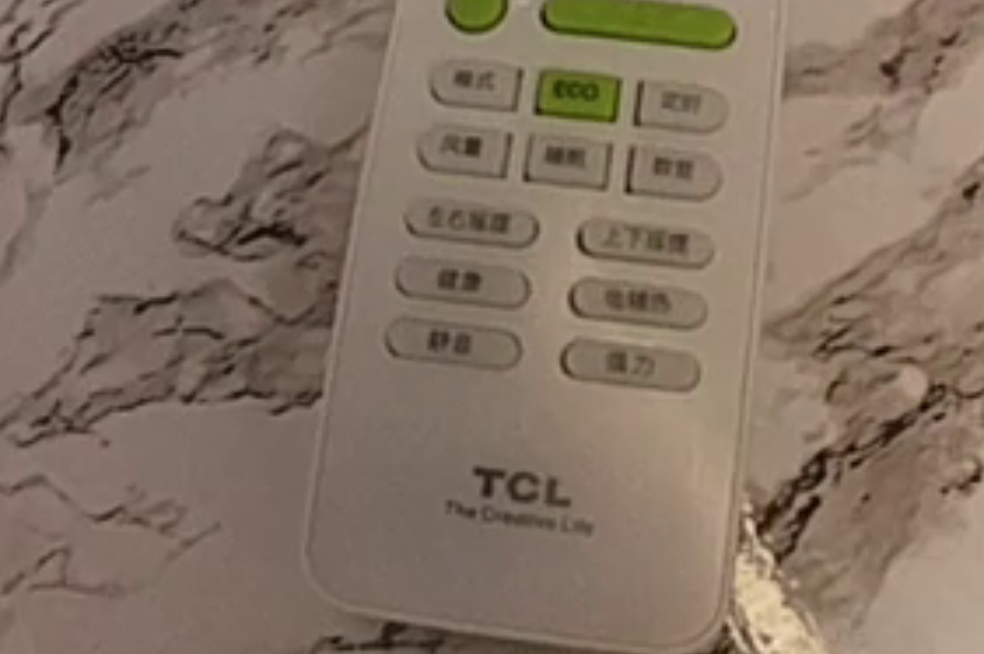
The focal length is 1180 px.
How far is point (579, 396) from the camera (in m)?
0.148
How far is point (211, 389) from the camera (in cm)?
16.3
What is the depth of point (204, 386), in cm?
16.3
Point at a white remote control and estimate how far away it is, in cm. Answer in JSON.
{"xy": [530, 442], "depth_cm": 14.6}
